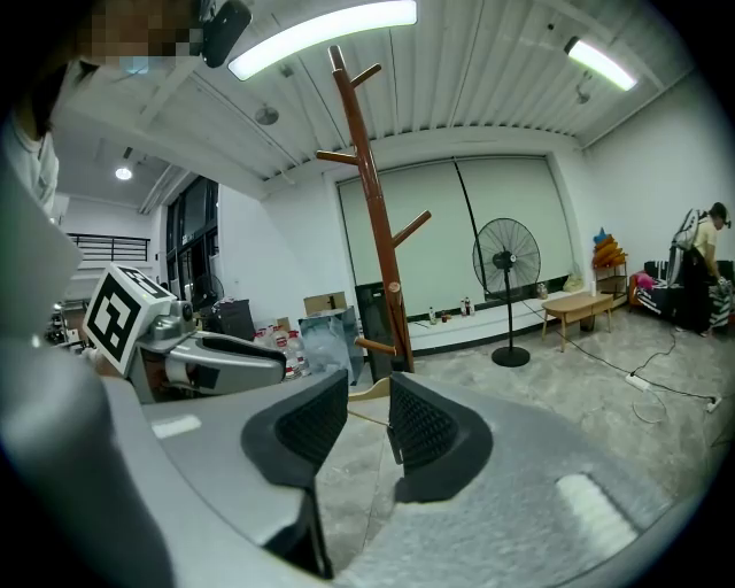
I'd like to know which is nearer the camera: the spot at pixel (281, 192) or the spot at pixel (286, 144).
spot at pixel (286, 144)
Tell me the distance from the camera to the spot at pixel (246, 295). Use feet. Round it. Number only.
8
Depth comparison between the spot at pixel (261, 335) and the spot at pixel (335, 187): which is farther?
spot at pixel (335, 187)
